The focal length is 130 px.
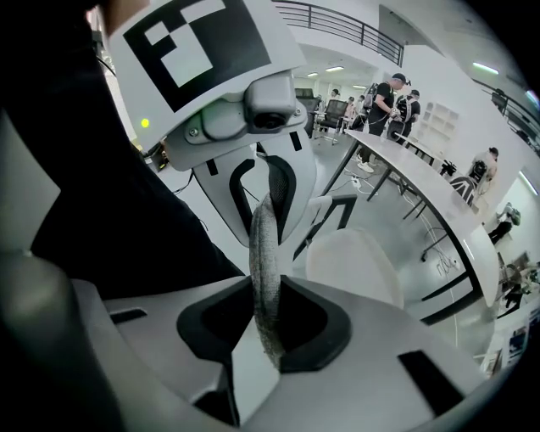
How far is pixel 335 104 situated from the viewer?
2.09m

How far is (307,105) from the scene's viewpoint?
1526mm

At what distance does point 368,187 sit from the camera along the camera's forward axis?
4.950 feet

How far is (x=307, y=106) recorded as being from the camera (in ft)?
5.01

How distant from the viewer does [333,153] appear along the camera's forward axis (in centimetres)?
220.0

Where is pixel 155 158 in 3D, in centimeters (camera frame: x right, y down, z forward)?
(-207.0, -104.2, 172.7)

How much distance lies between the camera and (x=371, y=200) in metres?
1.36

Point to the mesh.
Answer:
[265,280]

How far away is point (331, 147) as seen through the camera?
238.7 centimetres

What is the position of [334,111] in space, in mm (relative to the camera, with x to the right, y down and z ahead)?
(1411, -2279, 2152)

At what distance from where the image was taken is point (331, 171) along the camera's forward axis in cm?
177.8

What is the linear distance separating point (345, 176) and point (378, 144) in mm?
1212
